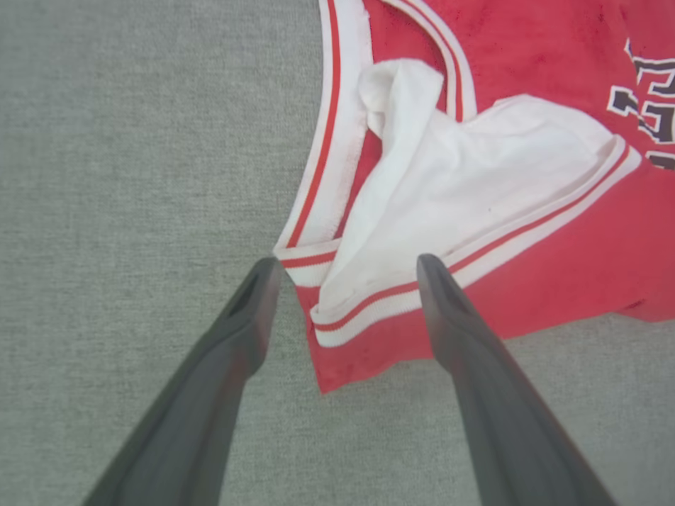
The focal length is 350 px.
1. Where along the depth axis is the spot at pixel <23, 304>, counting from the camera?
147mm.
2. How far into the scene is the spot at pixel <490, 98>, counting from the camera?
162mm.
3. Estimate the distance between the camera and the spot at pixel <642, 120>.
168mm.
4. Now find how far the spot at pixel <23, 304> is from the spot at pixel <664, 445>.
314mm.
